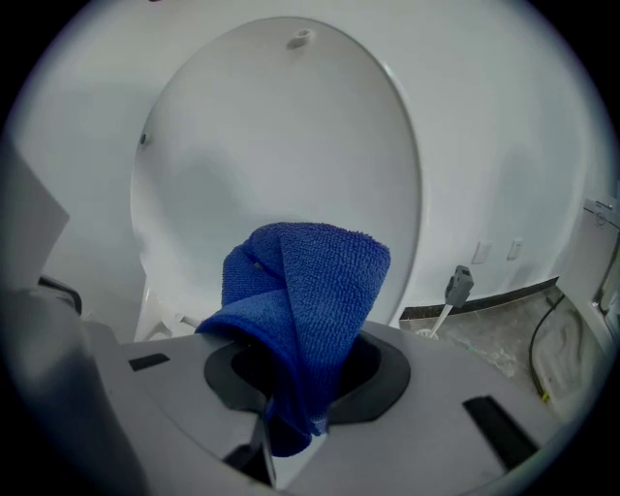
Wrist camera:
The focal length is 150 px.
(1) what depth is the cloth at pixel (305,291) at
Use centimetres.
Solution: About 7.6 cm.
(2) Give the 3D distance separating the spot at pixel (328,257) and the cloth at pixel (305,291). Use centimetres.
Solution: About 2.2 cm.
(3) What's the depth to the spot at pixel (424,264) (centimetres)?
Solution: About 45.1 cm.
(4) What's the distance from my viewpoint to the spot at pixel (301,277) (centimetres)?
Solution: About 8.0 cm.
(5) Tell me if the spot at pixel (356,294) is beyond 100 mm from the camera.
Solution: No.
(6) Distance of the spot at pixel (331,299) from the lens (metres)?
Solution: About 0.071 m.
